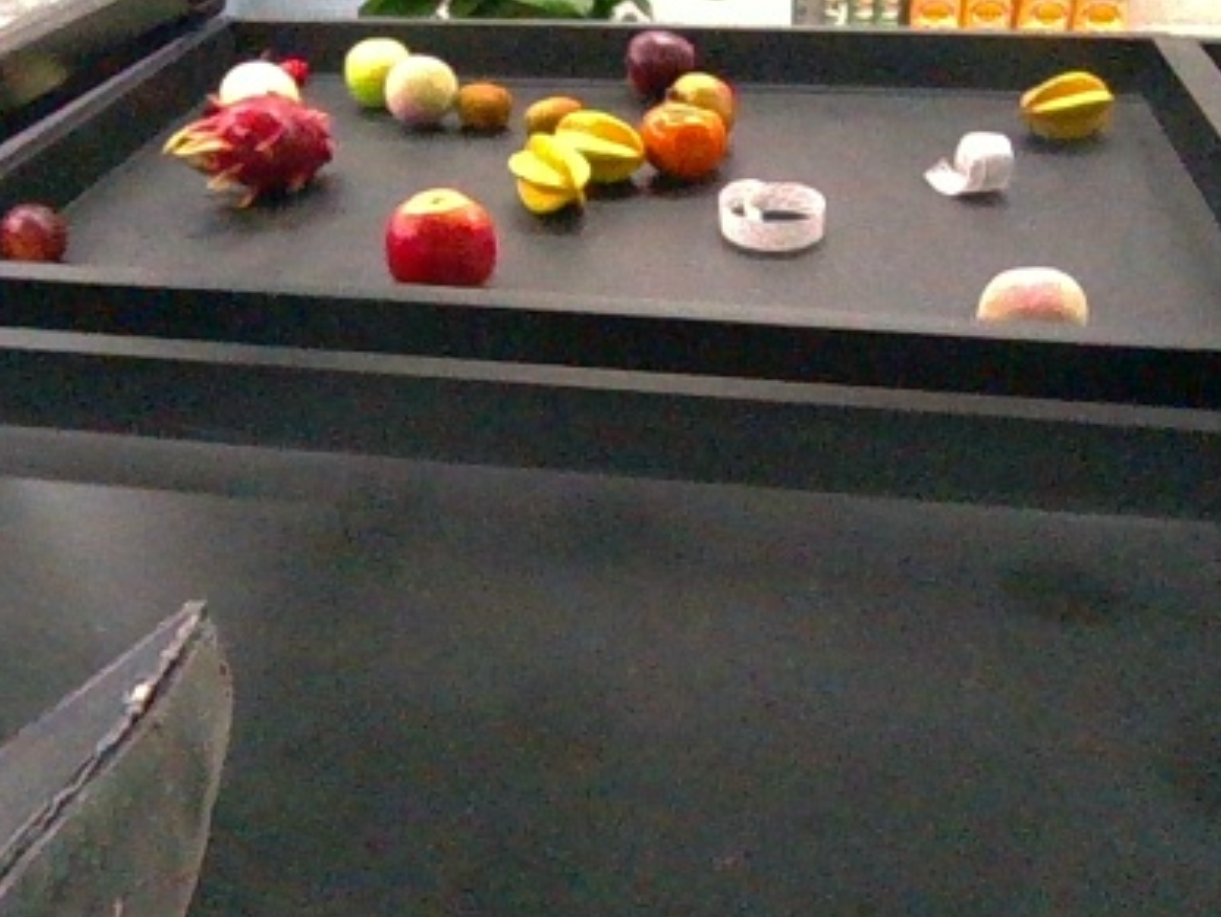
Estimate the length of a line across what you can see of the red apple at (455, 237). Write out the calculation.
True size ≈ 9.0 cm
Endpoints: (387, 237), (494, 237)
Apparent size = 494 − 387 = 107 px
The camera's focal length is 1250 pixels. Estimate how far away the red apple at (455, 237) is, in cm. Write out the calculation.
Distance from the camera = focal length × true size ÷ apparent size = 1250 × 9.0 ÷ 107 = 105.1 cm
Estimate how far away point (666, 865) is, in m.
0.588
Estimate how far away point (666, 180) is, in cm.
128.8
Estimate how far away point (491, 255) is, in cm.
107.7
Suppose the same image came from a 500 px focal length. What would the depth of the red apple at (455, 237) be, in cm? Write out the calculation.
Distance from the camera = focal length × true size ÷ apparent size = 500 × 9.0 ÷ 107 = 42.1 cm
